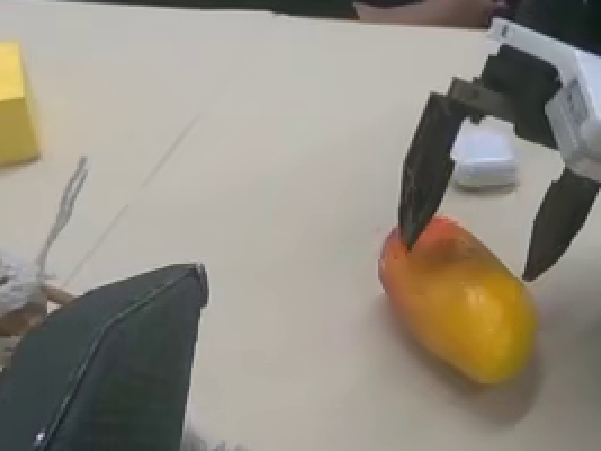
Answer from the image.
Prompt: Where along the depth axis is the spot at pixel (392,355), counting from the camera? Reply in plain English.
Response: Maybe 42.5 cm.

Prompt: Where along the depth axis is the mango near (458,303), counting from the camera? Reply in plain English.
Response: Maybe 39.9 cm.

Prompt: Where along the depth axis is the spot at pixel (561,91), counting from the camera? Reply in plain English.
Response: Maybe 34.8 cm.

Prompt: Where along the depth axis is the spot at pixel (118,413), counting from the camera? Reply in plain English.
Response: Maybe 7.7 cm.

Prompt: Where along the depth axis is the spot at pixel (104,429), counting from the camera? Reply in plain English.
Response: Maybe 7.4 cm.

Prompt: Where along the depth axis is the spot at pixel (343,271), counting from the camera? Reply in plain English.
Response: Maybe 48.1 cm.

Prompt: How far is the spot at pixel (539,52) from me, looking through this camera? Reply in plain English.
Response: I'd say 35.4 cm.

